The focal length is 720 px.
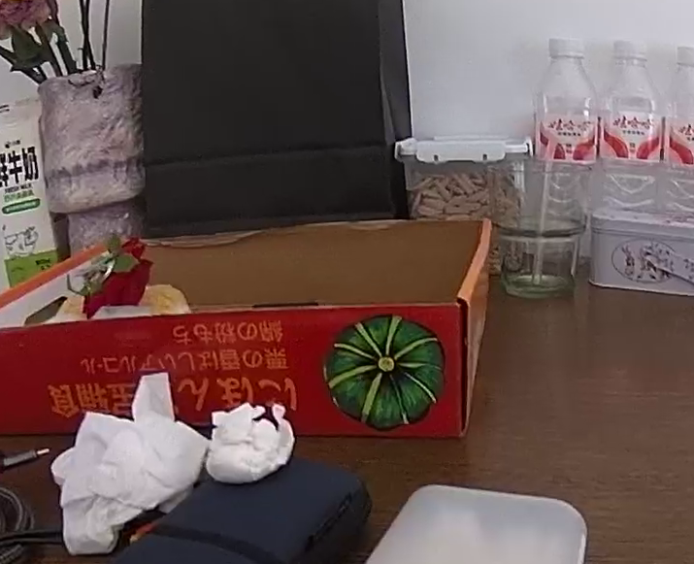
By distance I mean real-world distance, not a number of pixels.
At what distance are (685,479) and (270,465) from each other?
0.613 feet

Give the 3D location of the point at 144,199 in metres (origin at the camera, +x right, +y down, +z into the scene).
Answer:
(-0.220, -0.097, 0.766)

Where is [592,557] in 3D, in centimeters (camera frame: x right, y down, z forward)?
(9.3, 10.3, 24.8)

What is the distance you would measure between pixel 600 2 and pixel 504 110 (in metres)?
0.154

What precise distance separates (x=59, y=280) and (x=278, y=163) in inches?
9.33

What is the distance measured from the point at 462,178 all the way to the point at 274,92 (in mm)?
194

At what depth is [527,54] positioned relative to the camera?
2.304 ft

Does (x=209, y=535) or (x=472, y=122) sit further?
(x=472, y=122)

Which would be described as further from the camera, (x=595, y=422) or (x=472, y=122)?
(x=472, y=122)

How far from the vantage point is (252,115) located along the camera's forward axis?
68.0 centimetres

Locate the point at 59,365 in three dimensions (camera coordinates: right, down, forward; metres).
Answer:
(-0.164, 0.039, 0.387)

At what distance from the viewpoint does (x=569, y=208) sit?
607 millimetres

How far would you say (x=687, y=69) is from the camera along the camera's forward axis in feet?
2.081

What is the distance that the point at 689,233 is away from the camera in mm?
568

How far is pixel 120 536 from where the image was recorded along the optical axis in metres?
0.285

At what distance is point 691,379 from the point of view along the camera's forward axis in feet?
1.327

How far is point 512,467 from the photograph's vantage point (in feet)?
1.054

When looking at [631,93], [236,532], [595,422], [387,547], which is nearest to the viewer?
[387,547]

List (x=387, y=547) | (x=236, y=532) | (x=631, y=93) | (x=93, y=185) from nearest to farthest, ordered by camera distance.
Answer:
1. (x=387, y=547)
2. (x=236, y=532)
3. (x=631, y=93)
4. (x=93, y=185)

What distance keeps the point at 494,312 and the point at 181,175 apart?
1.151 ft

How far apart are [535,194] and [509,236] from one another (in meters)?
0.045

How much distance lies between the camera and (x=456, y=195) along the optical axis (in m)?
0.647

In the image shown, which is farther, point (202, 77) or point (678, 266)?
point (202, 77)
